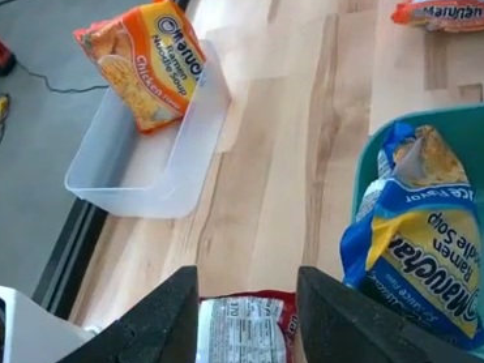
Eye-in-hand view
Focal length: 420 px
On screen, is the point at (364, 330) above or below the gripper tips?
below
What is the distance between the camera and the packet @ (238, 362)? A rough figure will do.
285 millimeters
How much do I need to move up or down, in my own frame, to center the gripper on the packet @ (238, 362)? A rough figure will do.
down: 138 millimeters
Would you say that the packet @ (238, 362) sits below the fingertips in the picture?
yes
